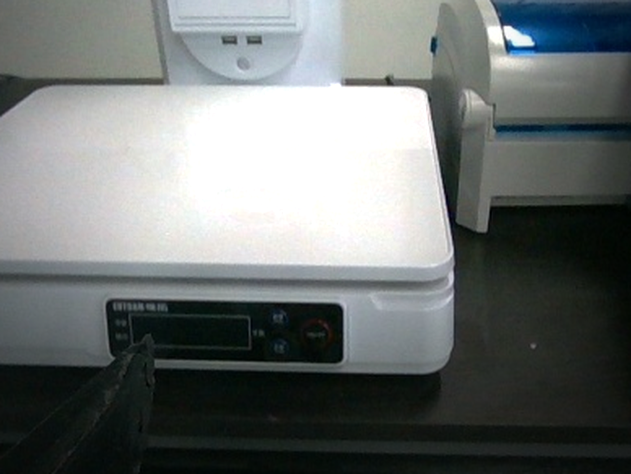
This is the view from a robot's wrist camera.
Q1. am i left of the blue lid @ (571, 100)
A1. yes

